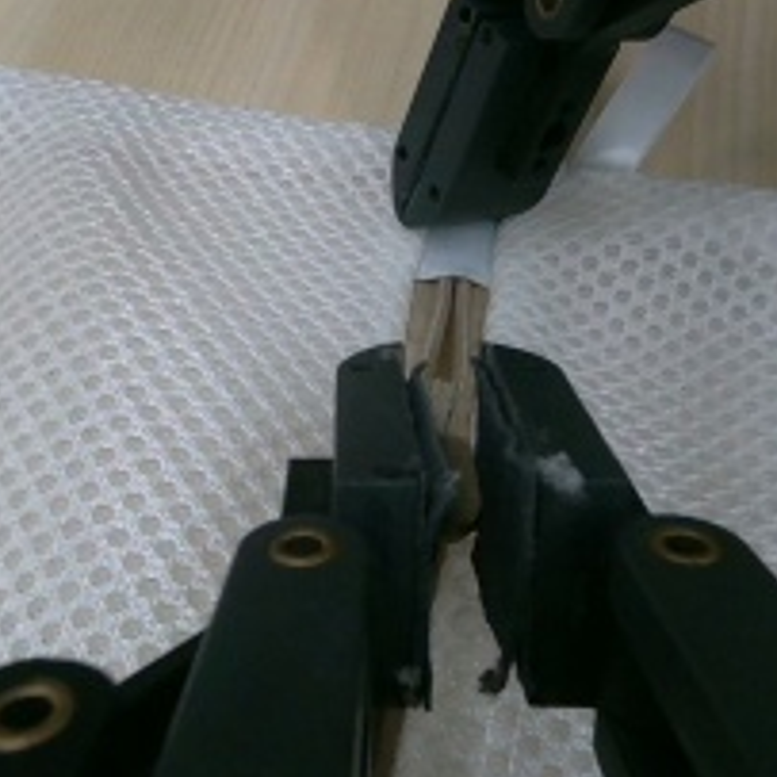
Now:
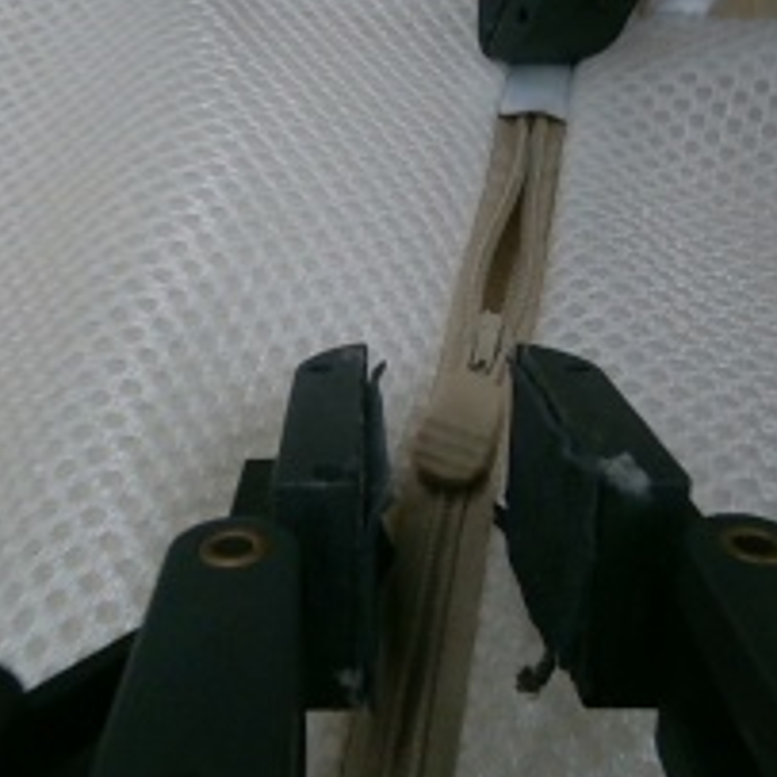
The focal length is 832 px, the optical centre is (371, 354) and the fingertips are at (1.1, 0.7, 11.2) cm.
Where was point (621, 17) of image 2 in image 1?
[543, 185]
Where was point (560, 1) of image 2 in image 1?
[475, 179]
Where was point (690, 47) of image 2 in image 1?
[616, 214]
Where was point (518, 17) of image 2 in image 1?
[430, 194]
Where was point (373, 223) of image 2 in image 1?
[278, 393]
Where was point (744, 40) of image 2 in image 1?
[671, 208]
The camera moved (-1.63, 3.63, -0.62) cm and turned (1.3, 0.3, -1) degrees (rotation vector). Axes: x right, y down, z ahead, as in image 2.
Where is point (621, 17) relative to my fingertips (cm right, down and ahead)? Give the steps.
Match in image 1: (543, 185)
Lens distortion: small
Without the rotation = (543, 185) rotated by (-1.3, -0.3, 1) degrees = (540, 208)
Shift in y = 208 - 17 = 191 px
Pixels from centre = 208 - 354 = -146 px
Depth = (focal length * move down - pixels from centre * move ahead) / shift = (832 * 3.63 - (-146) * (-0.62)) / 191 = (3020.16 - 90.52) / 191 = 2929.64 / 191 = 15.3 cm
Right of the camera = (x - centre x) * depth / focal length = (621 - 371) * 15.3 / 832 = 4.6 cm
Down from the camera = (y - centre y) * depth / focal length = (17 - 354) * 15.3 / 832 = -6.2 cm
From the fingertips = (right, down, depth) - fingertips = (4.6, -6.2, 15.3) - (1.1, 0.7, 11.2) = (3.5, -6.9, 4.1) cm
Is that point where the fingertips would close? no
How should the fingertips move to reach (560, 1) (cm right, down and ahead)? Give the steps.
Match in image 1: (475, 179)
Lens distortion: small
Without the rotation = (475, 179) rotated by (-1.3, -0.3, 1) degrees = (473, 201)
Shift in y = 201 - 1 = 200 px
Pixels from centre = 201 - 354 = -153 px
Depth = (focal length * move down - pixels from centre * move ahead) / shift = (832 * 3.63 - (-153) * (-0.62)) / 200 = (3020.16 - 94.86) / 200 = 2925.3 / 200 = 14.6 cm
Right of the camera = (x - centre x) * depth / focal length = (560 - 371) * 14.6 / 832 = 3.3 cm
Down from the camera = (y - centre y) * depth / focal length = (1 - 354) * 14.6 / 832 = -6.2 cm
From the fingertips = (right, down, depth) - fingertips = (3.3, -6.2, 14.6) - (1.1, 0.7, 11.2) = (2.2, -6.9, 3.4) cm
Is that point where the fingertips would close? no
